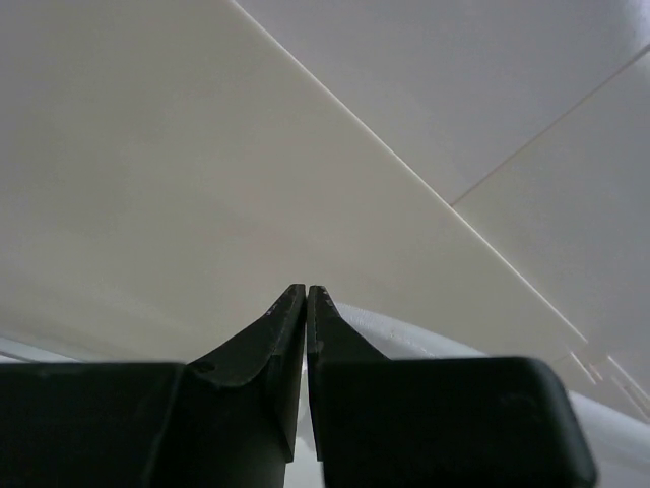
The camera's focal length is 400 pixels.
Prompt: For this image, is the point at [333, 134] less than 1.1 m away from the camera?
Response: yes

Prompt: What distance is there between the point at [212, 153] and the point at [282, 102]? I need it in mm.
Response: around 95 mm

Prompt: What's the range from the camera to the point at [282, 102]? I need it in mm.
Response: around 415 mm

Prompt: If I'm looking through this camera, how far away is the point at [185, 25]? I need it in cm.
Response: around 35.8 cm

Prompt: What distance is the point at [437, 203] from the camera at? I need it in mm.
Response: around 532 mm

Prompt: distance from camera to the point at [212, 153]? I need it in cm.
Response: around 43.4 cm

